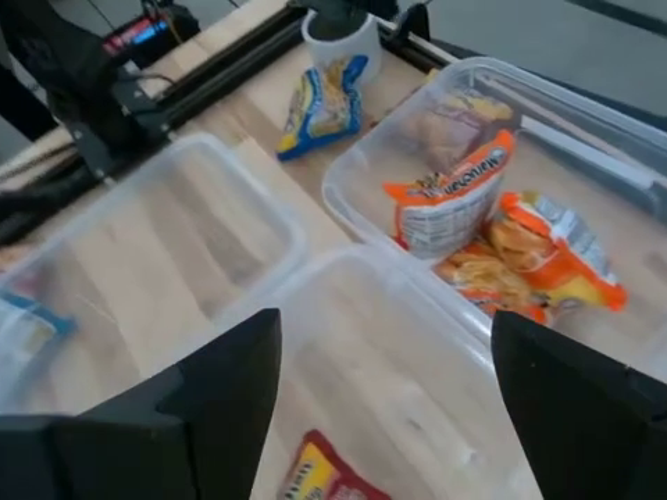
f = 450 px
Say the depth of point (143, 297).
54.4 centimetres
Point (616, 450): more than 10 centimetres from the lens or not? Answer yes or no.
No
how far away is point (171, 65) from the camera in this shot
77.9 centimetres
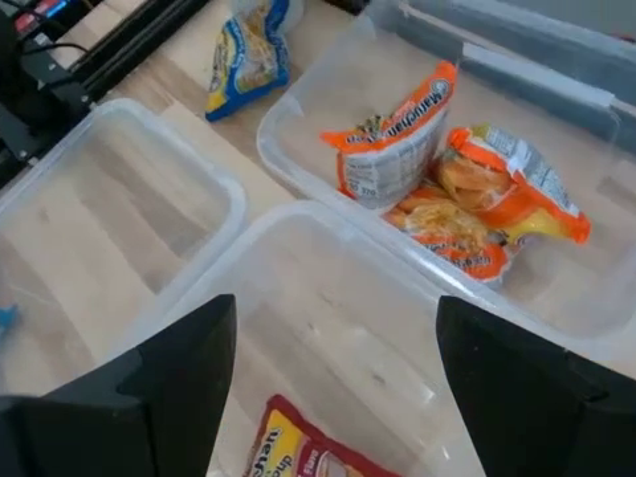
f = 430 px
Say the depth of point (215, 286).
28.7 centimetres
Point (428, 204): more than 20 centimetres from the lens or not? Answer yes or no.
Yes
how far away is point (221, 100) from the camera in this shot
52.0 centimetres
